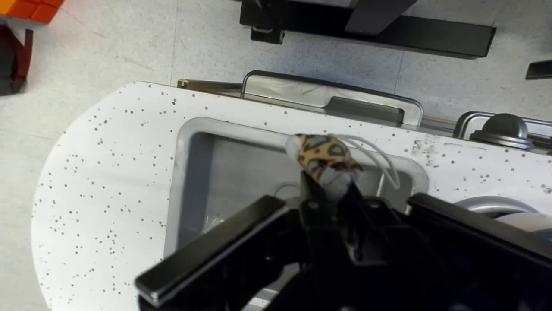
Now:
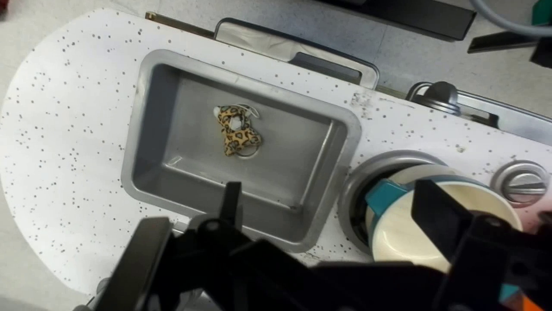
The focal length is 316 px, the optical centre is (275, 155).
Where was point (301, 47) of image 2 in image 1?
[335, 91]
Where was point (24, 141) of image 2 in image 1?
[59, 228]
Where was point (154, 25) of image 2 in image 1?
[188, 93]
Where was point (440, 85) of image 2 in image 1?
[503, 118]
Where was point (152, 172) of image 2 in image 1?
hidden
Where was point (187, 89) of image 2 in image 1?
[223, 150]
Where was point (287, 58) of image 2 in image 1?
[322, 104]
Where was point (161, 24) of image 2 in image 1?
[196, 91]
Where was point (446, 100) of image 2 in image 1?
[515, 134]
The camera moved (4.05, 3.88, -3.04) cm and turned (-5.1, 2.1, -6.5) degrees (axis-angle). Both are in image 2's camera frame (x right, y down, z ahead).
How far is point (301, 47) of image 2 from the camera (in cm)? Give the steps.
Match in image 1: (335, 91)
Lens distortion: small
Without the rotation = (335, 91) rotated by (5.1, -2.1, 6.5) degrees = (333, 68)
Disparity in x = 333 - 301 = 32 px
Pixels from centre = 333 - 275 = 58 px
Depth = (focal length * move right - pixels from centre * move ahead) / disparity = (316 * 4.05 - 58 * (-3.04)) / 32 = (1279.8 - (-176.32)) / 32 = 1456.12 / 32 = 45.5 cm
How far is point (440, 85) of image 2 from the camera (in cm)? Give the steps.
Match in image 1: (503, 118)
Lens distortion: small
Without the rotation = (503, 118) rotated by (5.1, -2.1, 6.5) degrees = (492, 116)
Disparity in x = 492 - 440 = 52 px
Pixels from centre = 492 - 275 = 217 px
Depth = (focal length * move right - pixels from centre * move ahead) / disparity = (316 * 4.05 - 217 * (-3.04)) / 52 = (1279.8 - (-659.68)) / 52 = 1939.48 / 52 = 37.3 cm
